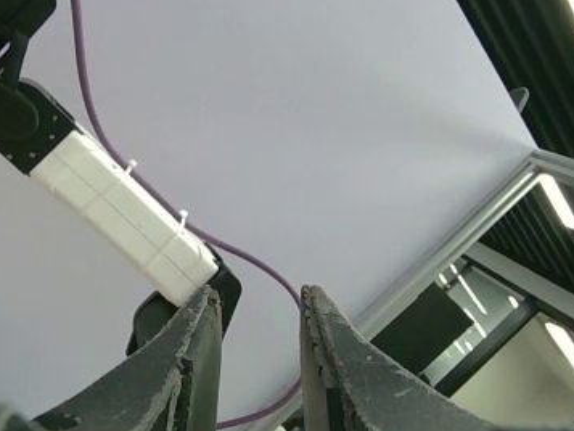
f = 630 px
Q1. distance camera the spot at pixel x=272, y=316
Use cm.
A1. 98cm.

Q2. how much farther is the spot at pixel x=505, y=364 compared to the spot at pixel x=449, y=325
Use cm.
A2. 362cm.

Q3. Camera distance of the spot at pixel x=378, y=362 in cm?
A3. 10cm.

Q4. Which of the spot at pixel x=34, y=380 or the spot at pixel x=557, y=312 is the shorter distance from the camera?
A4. The spot at pixel x=34, y=380.

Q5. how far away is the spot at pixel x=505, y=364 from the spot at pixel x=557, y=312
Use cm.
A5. 55cm.

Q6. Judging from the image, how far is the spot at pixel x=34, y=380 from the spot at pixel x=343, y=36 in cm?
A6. 65cm.

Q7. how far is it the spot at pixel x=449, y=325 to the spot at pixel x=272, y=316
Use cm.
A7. 44cm.

